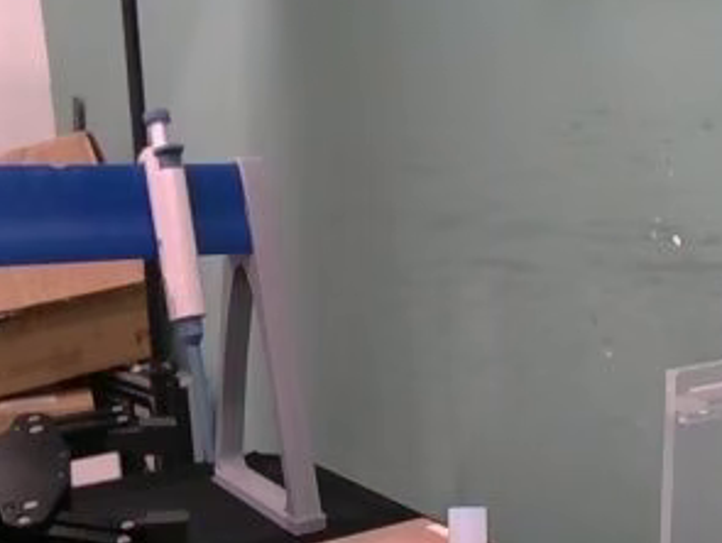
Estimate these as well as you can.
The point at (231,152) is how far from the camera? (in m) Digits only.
1.672

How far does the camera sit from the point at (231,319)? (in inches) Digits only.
30.6

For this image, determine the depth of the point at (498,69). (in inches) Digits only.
40.7

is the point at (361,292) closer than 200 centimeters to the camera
Yes.

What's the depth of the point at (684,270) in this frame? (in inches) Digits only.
32.7

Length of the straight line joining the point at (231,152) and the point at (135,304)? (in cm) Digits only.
47.8

